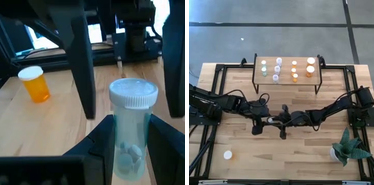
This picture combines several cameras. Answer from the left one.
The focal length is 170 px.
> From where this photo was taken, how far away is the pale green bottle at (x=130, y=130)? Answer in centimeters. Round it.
Looks like 9 cm.
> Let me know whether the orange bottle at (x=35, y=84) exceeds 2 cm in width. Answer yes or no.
yes
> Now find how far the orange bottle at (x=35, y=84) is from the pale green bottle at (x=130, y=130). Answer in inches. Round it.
I get 11 in.
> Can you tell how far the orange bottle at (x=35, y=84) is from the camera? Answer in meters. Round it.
Close to 0.32 m.
